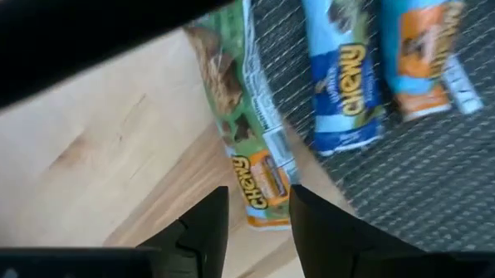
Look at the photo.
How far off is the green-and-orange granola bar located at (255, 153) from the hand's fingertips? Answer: I estimate 3.8 centimetres.
